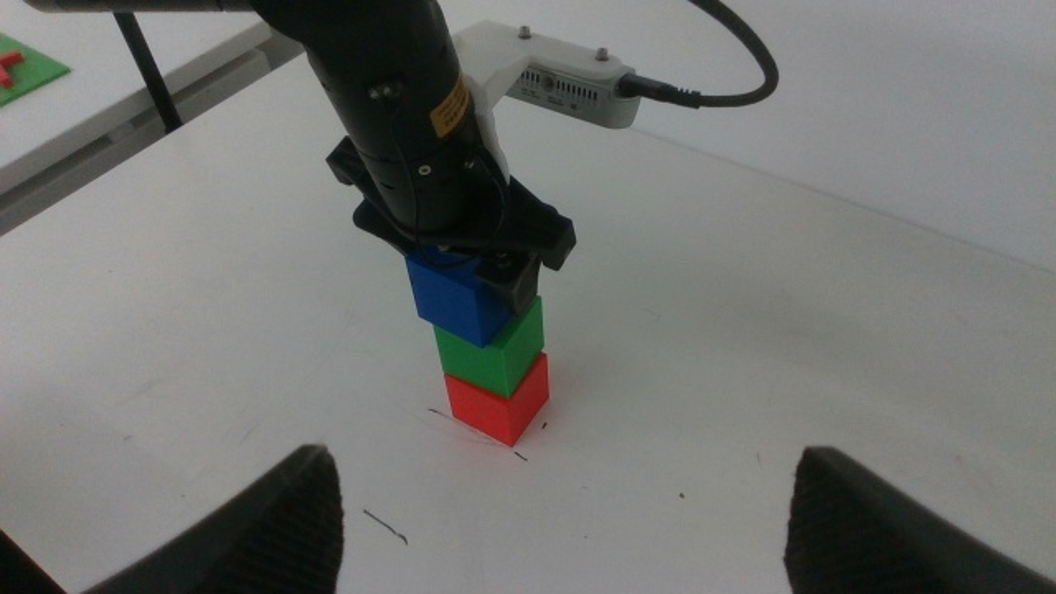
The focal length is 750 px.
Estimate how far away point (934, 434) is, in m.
0.505
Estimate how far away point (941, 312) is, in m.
0.579
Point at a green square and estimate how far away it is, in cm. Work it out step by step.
Location: (492, 365)
Edges: (444, 370), (543, 341)
Span in pixels = √((543 − 444)² + (370 − 341)²) = 103 px
Real span ≈ 6.7 cm
Distance = focal length × real span / span in pixels = 750 × 6.7 / 103 = 48.8 cm
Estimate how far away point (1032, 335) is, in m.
0.558
